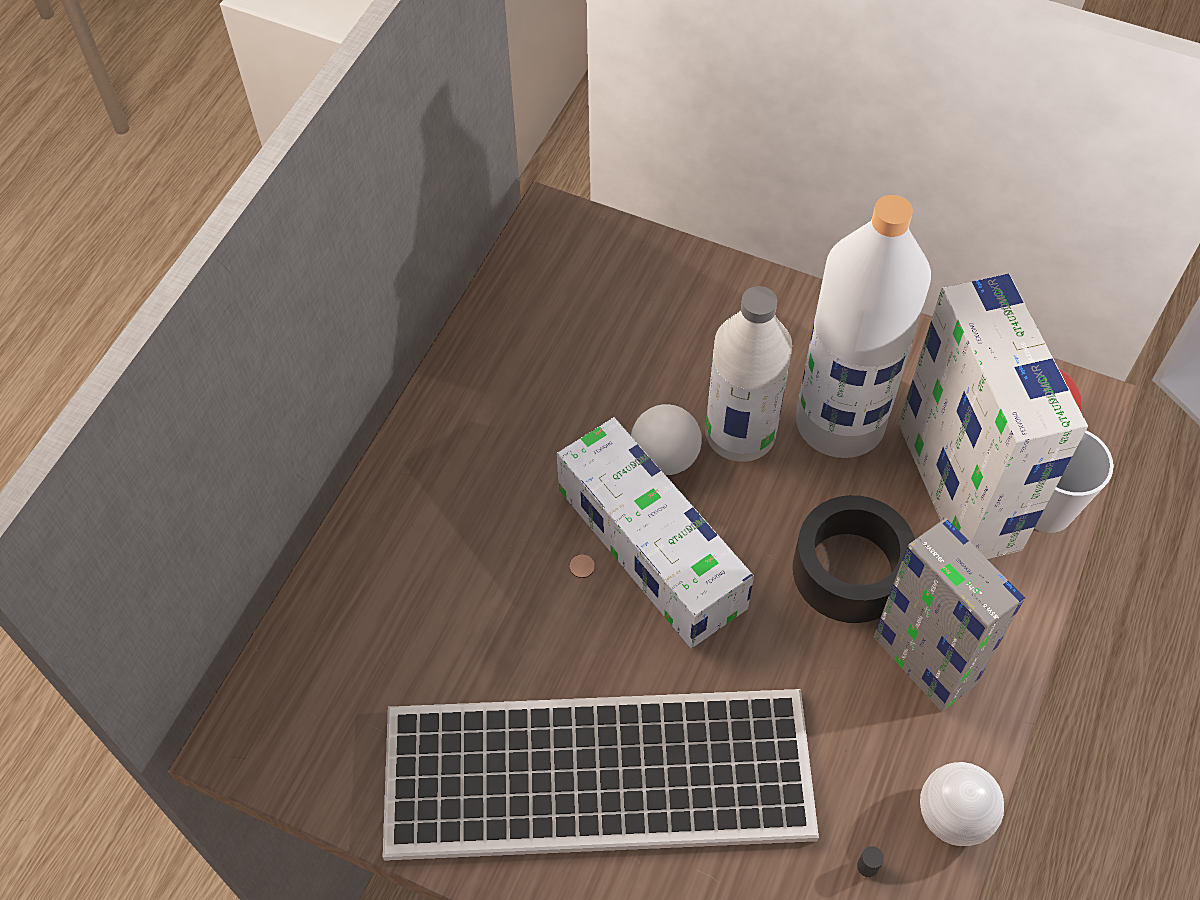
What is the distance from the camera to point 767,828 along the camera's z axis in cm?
119.4

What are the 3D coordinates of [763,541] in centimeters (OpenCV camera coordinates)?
(15.2, 8.5, 134.7)

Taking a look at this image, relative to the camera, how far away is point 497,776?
3.986 feet

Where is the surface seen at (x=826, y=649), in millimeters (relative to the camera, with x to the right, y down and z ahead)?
(202, 178, 1290)

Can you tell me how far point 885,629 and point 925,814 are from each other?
0.166 m

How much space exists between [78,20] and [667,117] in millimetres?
1396

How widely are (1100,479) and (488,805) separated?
61.1 cm

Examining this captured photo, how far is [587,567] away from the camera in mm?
1332

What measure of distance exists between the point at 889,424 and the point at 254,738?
2.170ft

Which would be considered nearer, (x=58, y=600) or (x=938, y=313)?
(x=58, y=600)

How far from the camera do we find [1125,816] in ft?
6.885

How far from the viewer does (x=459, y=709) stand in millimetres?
1249

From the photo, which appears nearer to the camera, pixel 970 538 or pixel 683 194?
pixel 970 538

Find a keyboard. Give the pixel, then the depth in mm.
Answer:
(597, 775), 1218 mm

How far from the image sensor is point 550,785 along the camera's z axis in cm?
121.1

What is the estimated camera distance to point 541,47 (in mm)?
2599

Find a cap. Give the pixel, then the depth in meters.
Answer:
(870, 861), 1.164 meters

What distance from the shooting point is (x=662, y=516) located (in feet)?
4.207

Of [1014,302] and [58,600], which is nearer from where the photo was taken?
[58,600]
